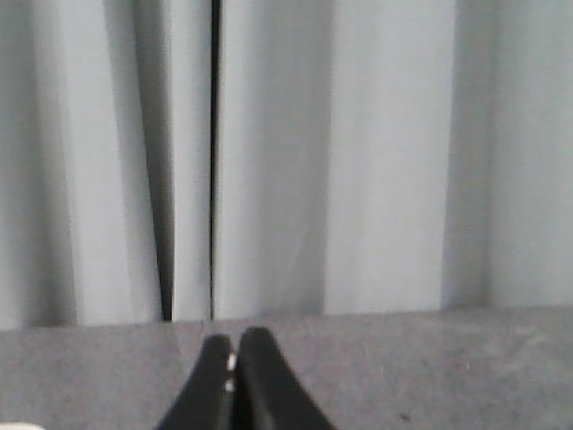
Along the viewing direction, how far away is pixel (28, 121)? It's about 65.3 centimeters away.
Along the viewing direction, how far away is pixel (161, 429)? It's about 8.2 centimeters away.
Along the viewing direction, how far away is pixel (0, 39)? It's about 62.0 centimeters away.
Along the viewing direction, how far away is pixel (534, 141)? It's about 68.2 centimeters away.
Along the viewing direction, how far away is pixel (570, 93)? It's about 66.1 centimeters away.
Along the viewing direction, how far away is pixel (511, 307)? It's about 72.1 centimeters away.
